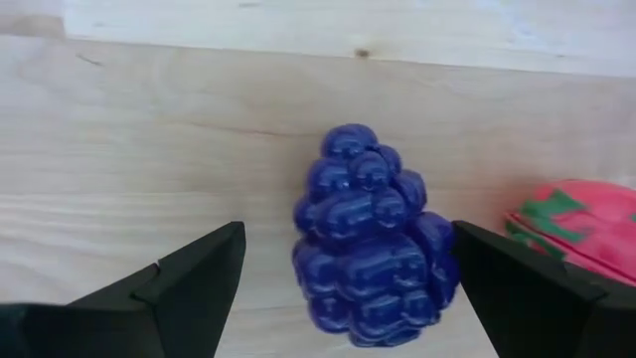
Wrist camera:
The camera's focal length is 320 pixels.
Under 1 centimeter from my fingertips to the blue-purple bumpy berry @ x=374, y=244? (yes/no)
No

